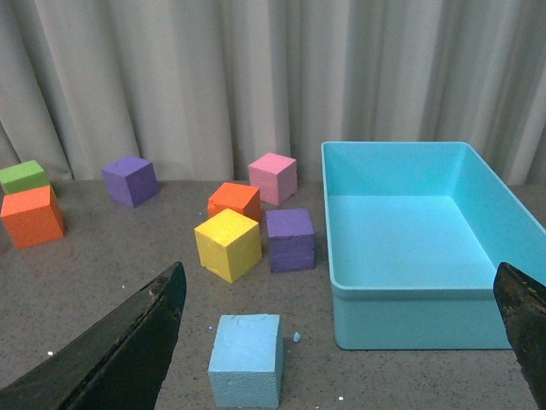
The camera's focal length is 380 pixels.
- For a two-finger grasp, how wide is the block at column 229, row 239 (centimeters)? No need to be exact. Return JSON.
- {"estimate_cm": 10}
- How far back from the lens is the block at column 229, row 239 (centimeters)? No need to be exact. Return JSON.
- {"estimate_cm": 45}
